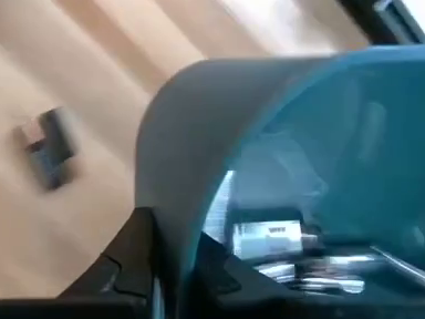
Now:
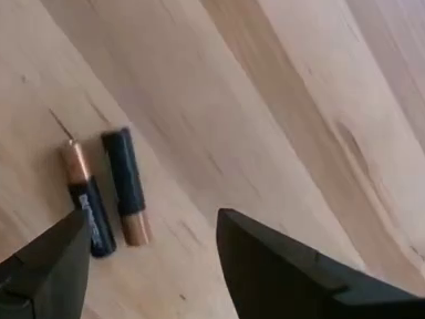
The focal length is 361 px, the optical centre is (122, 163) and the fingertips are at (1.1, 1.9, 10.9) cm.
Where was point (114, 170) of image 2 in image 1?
[58, 134]
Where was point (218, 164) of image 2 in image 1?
[120, 122]
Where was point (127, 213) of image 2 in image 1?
[67, 157]
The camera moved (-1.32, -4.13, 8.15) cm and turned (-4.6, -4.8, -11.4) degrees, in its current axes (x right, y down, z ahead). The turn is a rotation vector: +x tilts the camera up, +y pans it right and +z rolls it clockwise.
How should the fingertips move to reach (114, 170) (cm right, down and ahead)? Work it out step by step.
Match in image 1: (58, 134)
Lens distortion: small
With the camera's turn undone = (58, 134) rotated by (4.6, 4.8, 11.4) degrees = (98, 96)
Disparity in y = 96 - 170 = -74 px
Pixels from centre = 96 - 163 = -67 px
Depth = (focal length * move down - pixels from centre * move ahead) / disparity = (361 * (-4.13) - (-67) * 8.15) / (-74) = (-1490.93 - (-546.05)) / (-74) = -944.88 / (-74) = 12.8 cm
Right of the camera = (x - centre x) * depth / focal length = (114 - 122) * 12.8 / 361 = -0.3 cm
Down from the camera = (y - centre y) * depth / focal length = (170 - 163) * 12.8 / 361 = 0.2 cm
From the fingertips = (right, down, depth) - fingertips = (-0.3, 0.2, 12.8) - (1.1, 1.9, 10.9) = (-1.4, -1.7, 1.9) cm
Between the fingers? no
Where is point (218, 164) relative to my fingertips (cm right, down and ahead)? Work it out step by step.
Match in image 1: (120, 122)
Lens distortion: small
With the camera's turn undone = (120, 122) rotated by (4.6, 4.8, 11.4) degrees = (161, 96)
Disparity in y = 96 - 164 = -68 px
Pixels from centre = 96 - 163 = -67 px
Depth = (focal length * move down - pixels from centre * move ahead) / disparity = (361 * (-4.13) - (-67) * 8.15) / (-68) = (-1490.93 - (-546.05)) / (-68) = -944.88 / (-68) = 13.9 cm
Right of the camera = (x - centre x) * depth / focal length = (218 - 122) * 13.9 / 361 = 3.7 cm
Down from the camera = (y - centre y) * depth / focal length = (164 - 163) * 13.9 / 361 = 0.0 cm
From the fingertips = (right, down, depth) - fingertips = (3.7, 0.0, 13.9) - (1.1, 1.9, 10.9) = (2.6, -1.9, 3.0) cm
Between the fingers? no
